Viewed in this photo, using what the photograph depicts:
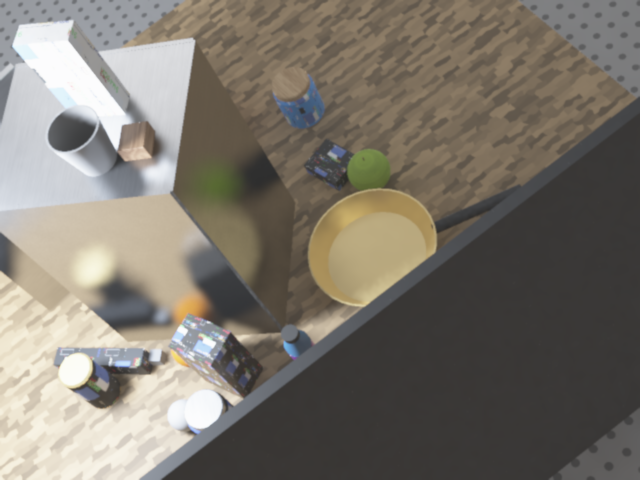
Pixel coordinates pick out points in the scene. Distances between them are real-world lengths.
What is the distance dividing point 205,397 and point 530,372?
1.851ft

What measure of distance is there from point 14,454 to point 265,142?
0.777 metres

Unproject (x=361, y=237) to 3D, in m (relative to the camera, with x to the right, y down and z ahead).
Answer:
(0.078, -0.005, 1.936)

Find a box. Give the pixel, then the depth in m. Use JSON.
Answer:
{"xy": [330, 164], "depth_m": 2.003}

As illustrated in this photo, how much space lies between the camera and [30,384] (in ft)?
6.564

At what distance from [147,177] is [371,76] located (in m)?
0.754

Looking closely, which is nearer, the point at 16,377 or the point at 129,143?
the point at 129,143

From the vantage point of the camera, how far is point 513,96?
1991 mm

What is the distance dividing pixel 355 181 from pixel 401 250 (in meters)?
0.158

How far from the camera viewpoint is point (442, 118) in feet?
6.611

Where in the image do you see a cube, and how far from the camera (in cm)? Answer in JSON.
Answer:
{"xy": [157, 357], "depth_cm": 191.9}

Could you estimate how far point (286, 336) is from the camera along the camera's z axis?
5.706 feet

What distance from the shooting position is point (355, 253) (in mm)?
1924

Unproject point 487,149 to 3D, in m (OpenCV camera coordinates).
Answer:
(0.316, -0.171, 1.952)

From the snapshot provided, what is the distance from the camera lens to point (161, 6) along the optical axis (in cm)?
337.7

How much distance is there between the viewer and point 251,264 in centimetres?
175.6

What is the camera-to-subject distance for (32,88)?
5.411 feet

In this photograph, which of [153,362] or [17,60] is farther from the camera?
[17,60]

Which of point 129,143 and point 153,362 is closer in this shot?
point 129,143
